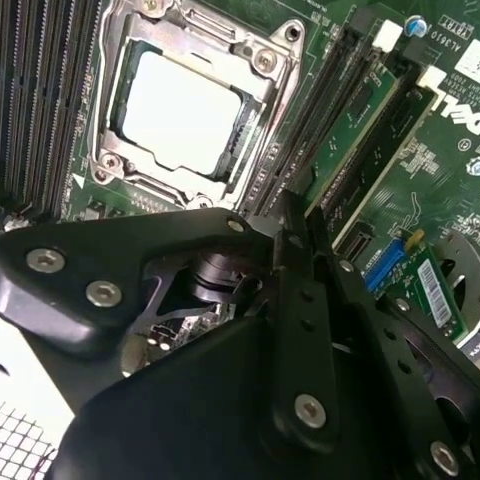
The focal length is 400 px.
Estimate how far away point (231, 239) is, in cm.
11.5
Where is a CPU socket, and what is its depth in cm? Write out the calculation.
Pixel: (202, 89)
Edges: (108, 90), (280, 120)
Apparent size = sqrt((280 - 108)**2 + (120 - 90)**2) = 175 px
Actual size ~ 7.2 cm
Distance from the camera = focal length * actual size / apparent size = 400 * 7.2 / 175 = 16.5 cm
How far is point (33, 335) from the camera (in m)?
0.069
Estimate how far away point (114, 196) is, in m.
0.196
